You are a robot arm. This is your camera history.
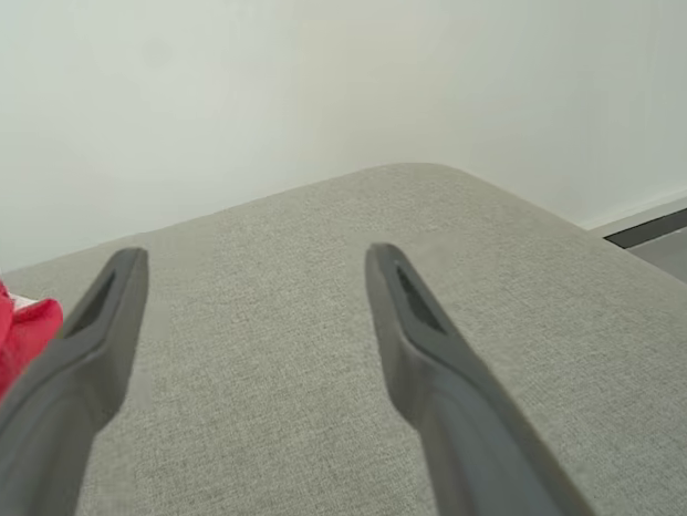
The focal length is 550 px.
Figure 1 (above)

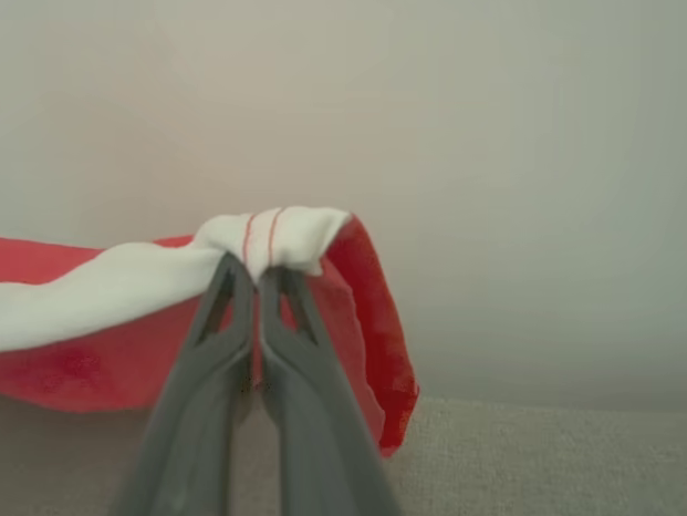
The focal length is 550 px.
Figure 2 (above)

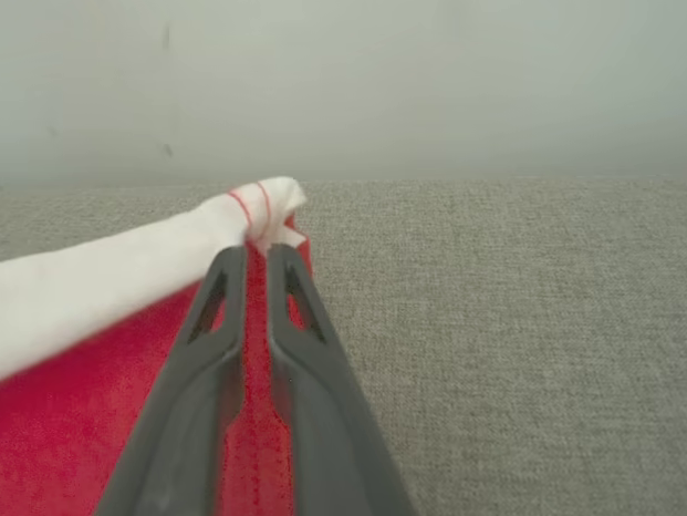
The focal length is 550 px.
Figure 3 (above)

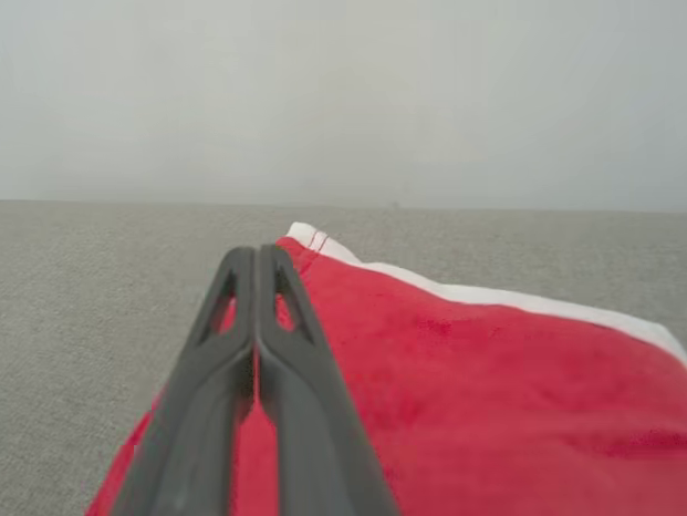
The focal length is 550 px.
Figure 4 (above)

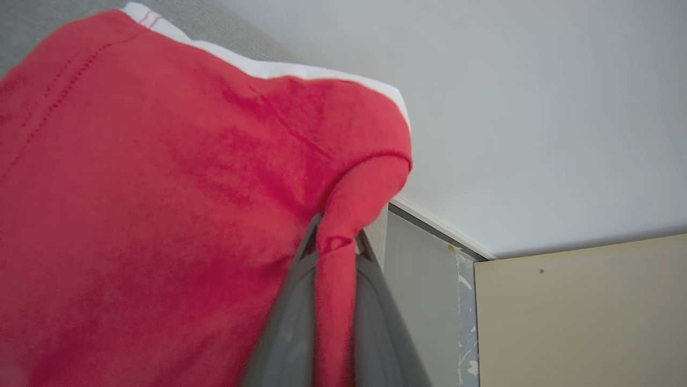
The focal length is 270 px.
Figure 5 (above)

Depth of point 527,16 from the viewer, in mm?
284
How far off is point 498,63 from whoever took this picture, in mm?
338
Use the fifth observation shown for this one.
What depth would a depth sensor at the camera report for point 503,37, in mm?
312
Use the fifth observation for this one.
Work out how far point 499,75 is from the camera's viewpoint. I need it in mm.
352
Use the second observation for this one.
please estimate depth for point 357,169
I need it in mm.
357
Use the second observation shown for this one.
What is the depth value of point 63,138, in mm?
366
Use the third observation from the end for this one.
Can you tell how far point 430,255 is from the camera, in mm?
216
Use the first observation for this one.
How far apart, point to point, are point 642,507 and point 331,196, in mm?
308
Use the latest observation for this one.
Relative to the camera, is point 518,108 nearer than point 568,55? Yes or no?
No
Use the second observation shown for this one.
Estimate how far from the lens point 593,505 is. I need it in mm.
245
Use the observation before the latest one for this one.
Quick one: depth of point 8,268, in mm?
364
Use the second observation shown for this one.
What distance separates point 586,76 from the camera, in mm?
310
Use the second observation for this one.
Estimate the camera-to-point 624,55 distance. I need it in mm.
301
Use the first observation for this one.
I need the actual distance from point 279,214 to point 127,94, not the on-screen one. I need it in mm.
247
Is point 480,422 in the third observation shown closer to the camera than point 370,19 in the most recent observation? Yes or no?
Yes
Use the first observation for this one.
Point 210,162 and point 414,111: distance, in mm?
260
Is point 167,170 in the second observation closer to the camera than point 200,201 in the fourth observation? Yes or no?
Yes
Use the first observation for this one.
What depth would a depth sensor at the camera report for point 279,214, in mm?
442
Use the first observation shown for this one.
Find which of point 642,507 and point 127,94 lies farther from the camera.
point 127,94
